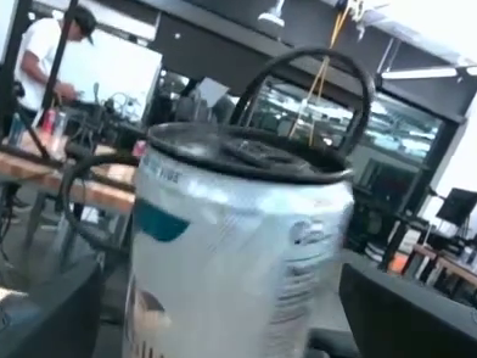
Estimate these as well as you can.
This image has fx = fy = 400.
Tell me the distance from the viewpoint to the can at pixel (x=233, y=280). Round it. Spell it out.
Ten centimetres
